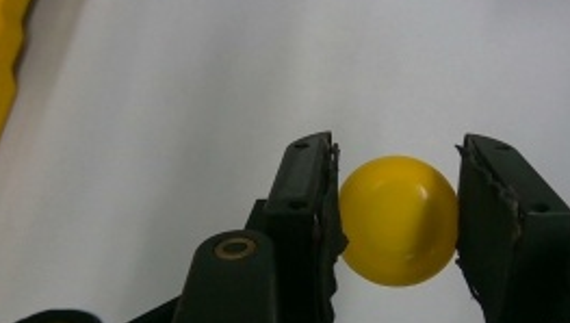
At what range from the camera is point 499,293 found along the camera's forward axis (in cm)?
7.1

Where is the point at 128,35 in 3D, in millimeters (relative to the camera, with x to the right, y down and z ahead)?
(-79, -65, 255)

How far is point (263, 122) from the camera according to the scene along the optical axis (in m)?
0.233

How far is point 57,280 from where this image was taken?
22.9 cm

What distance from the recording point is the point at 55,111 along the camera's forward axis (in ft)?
0.822

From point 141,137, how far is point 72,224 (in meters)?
0.050

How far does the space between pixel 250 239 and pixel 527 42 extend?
0.208 metres

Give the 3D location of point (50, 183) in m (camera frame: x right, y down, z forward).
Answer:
(-0.110, 0.010, 0.241)

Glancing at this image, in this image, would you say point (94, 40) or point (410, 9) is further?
point (94, 40)

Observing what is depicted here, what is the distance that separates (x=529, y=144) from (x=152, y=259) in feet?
0.603

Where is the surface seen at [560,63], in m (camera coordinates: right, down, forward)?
(0.137, -0.049, 0.217)

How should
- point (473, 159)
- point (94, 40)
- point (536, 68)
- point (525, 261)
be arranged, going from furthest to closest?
point (94, 40), point (536, 68), point (473, 159), point (525, 261)

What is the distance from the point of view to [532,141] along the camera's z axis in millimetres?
210

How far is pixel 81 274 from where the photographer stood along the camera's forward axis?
0.228 meters

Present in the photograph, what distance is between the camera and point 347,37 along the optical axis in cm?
23.7

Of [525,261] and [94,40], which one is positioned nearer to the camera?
[525,261]

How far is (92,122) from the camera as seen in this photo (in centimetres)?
24.6

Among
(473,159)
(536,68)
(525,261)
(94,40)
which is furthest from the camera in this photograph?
(94,40)

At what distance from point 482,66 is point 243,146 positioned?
124mm

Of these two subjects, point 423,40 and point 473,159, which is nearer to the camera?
point 473,159

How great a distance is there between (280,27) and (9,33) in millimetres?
130

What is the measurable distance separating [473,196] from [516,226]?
1.9cm

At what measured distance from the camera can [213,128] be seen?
23.6 cm
